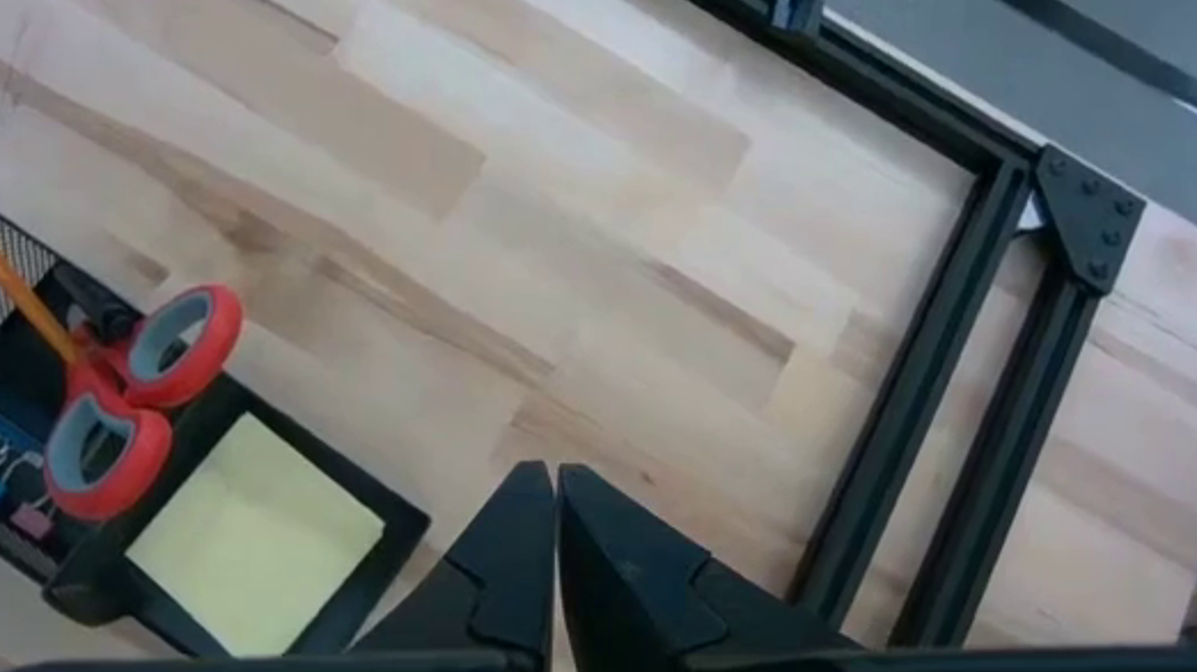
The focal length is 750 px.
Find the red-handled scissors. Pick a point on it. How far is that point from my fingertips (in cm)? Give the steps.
Where the fingertips would meet: at (569, 494), depth ≈ 10.9 cm
Red-handled scissors: at (127, 381), depth ≈ 22.1 cm
Ahead = object depth − fingertip depth = 22.1 − 10.9 = 11.2 cm
Right of the fingertips ≈ -12.0 cm
Down from the fingertips ≈ -1.4 cm
Straight-line distance = √(ahead² + right² + down²) = √(11.2² + (-12.0)² + (-1.4)²) = 16.5 cm
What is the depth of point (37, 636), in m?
0.314
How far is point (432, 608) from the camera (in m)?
0.065
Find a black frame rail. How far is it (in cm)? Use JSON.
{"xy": [1030, 175], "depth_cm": 38.9}
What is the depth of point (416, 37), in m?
0.388
